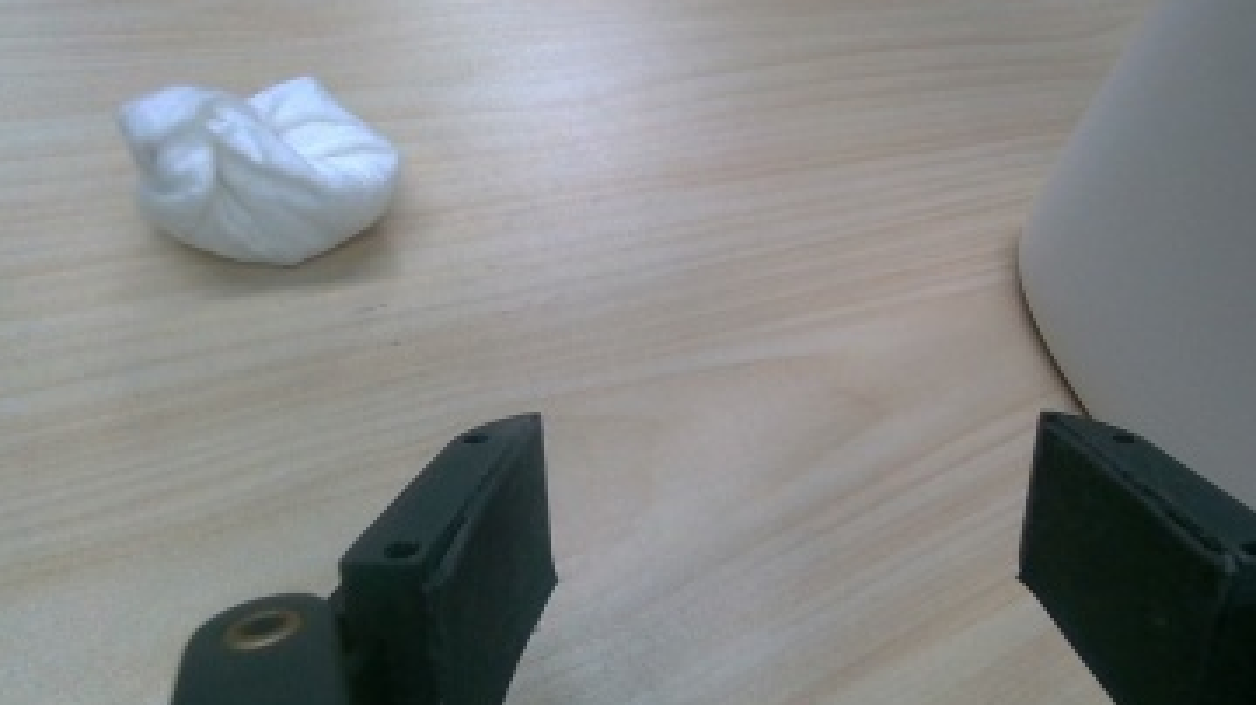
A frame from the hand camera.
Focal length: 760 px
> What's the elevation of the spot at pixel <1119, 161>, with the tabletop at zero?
4.6 centimetres
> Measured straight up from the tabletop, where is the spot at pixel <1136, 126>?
5.3 centimetres
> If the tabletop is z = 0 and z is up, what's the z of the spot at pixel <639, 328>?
0.0 centimetres
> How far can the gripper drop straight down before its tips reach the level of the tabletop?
4.1 centimetres
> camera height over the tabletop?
13.6 centimetres
